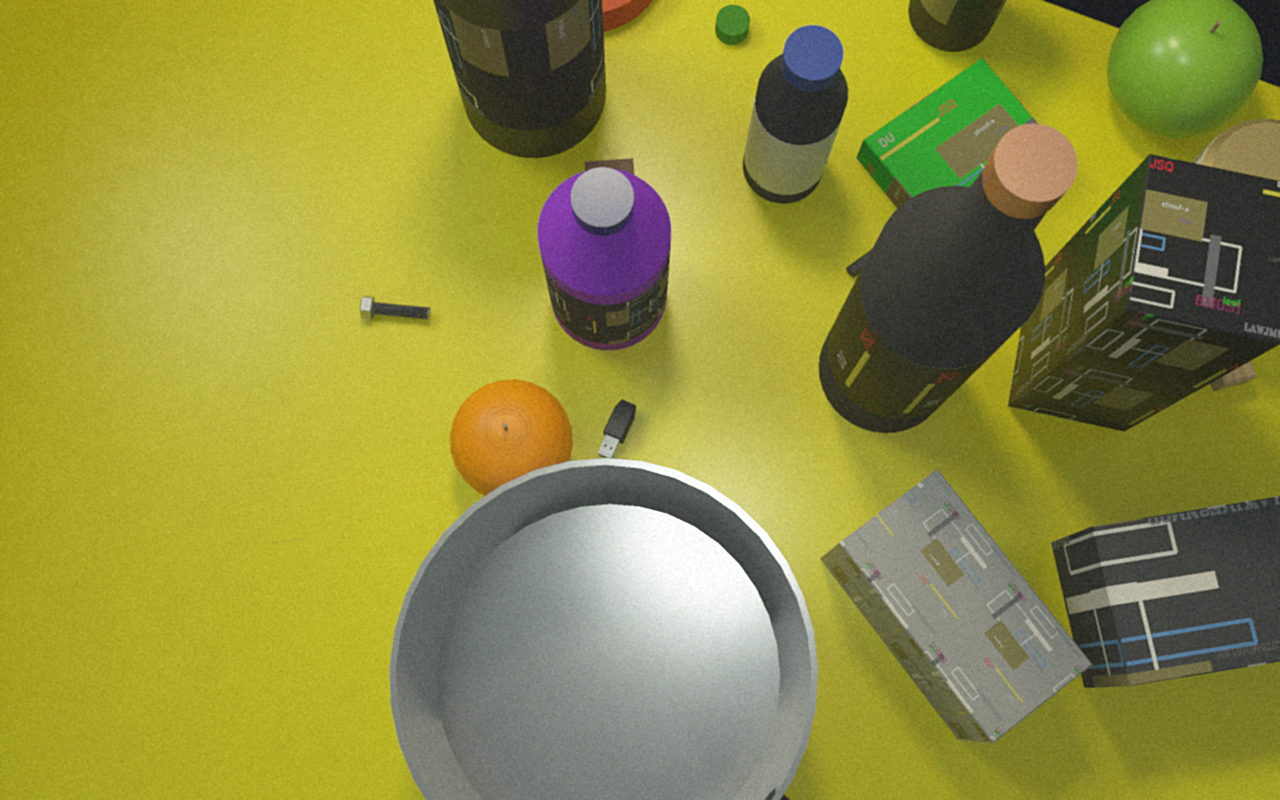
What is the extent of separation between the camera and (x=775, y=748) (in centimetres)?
68.0

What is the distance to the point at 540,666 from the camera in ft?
2.384

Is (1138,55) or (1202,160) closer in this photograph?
(1202,160)

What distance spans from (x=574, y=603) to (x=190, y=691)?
21.6cm

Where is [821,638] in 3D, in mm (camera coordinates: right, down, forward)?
(101, 132, 734)

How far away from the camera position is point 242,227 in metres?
0.788

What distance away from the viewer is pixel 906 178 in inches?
30.16

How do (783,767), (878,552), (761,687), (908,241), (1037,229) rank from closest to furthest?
1. (908,241)
2. (783,767)
3. (878,552)
4. (761,687)
5. (1037,229)

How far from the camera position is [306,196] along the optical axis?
0.792m

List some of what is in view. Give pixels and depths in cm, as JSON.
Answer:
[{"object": "cap", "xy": [732, 24], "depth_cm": 80.4}, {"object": "box", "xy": [1154, 296], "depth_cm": 57.9}]

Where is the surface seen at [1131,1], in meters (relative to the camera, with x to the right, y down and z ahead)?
(0.449, -0.364, 1.210)

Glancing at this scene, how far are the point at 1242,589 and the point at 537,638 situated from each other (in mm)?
368

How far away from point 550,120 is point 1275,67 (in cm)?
80.1

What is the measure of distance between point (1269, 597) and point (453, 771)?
427 mm

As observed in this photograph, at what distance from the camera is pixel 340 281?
78.0 centimetres

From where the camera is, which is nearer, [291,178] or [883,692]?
[883,692]

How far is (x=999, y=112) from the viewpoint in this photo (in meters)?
0.776

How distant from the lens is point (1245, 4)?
1153mm
